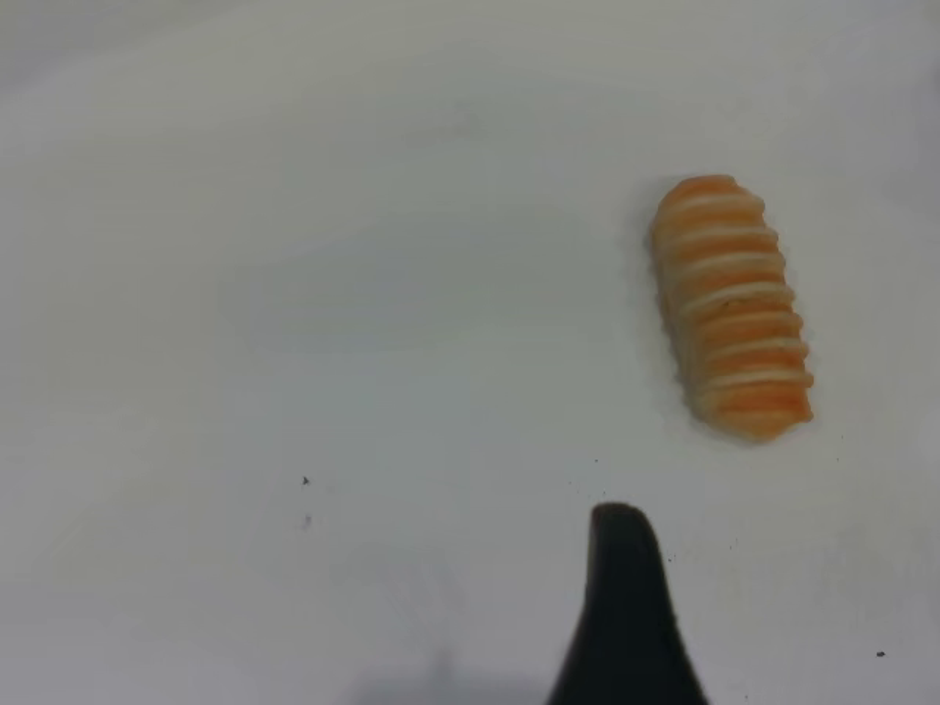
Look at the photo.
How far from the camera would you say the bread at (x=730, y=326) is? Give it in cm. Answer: About 45.3 centimeters
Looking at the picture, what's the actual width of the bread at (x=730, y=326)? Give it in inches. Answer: About 2.6 inches
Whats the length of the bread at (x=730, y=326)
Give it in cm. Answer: About 14.8 centimeters
